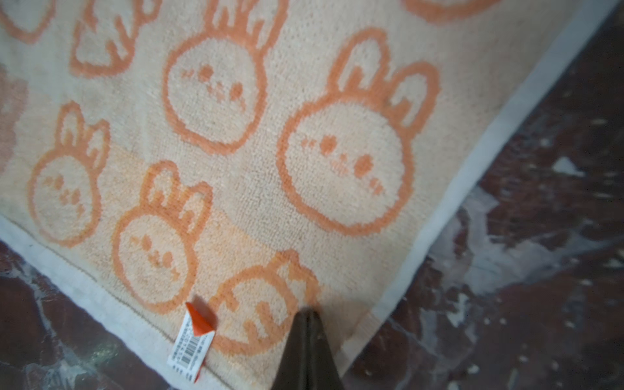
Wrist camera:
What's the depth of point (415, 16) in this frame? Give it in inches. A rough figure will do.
3 inches

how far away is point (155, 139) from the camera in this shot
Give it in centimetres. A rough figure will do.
10 centimetres

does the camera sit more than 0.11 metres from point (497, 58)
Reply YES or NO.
NO

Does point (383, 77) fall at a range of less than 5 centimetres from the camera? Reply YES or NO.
NO

